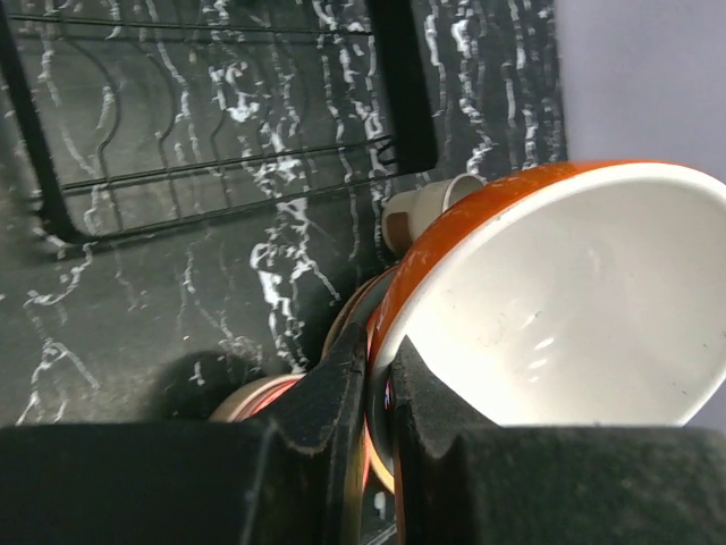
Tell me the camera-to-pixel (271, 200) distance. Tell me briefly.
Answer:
0.388 m.
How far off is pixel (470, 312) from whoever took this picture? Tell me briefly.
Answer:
0.156 m.
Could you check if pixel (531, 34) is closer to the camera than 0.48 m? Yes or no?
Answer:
No
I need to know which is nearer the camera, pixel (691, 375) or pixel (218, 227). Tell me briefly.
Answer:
Pixel (691, 375) sits closer.
